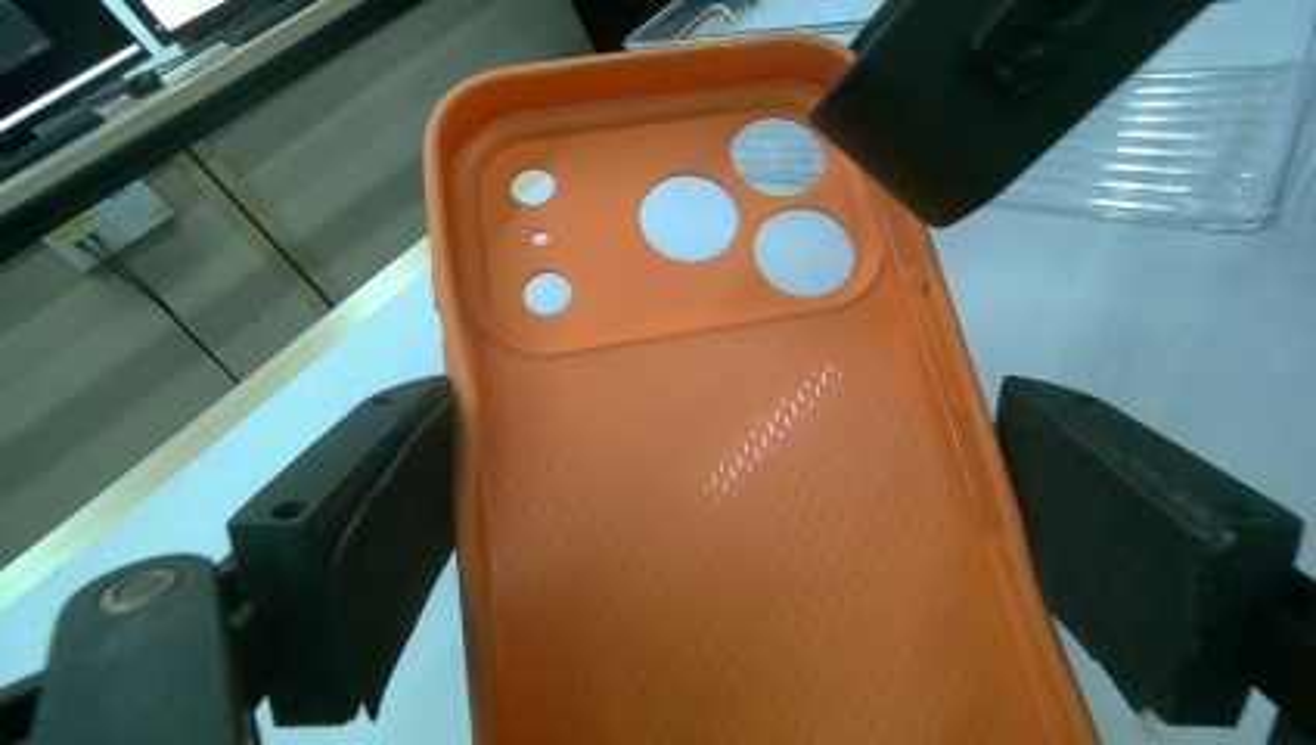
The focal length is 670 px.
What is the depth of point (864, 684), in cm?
8.0
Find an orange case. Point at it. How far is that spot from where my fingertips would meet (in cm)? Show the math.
Where the fingertips would meet: pixel (721, 411), depth ≈ 11.2 cm
Orange case: pixel (746, 572), depth ≈ 8.5 cm
Ahead = object depth − fingertip depth = 8.5 − 11.2 = -2.7 cm
Right of the fingertips ≈ 0.1 cm
Down from the fingertips ≈ 1.9 cm
Distance = √(ahead² + right² + down²) = √((-2.7)² + 0.1² + 1.9²) = 3.3 cm
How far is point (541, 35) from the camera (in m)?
1.57
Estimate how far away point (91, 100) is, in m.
1.32
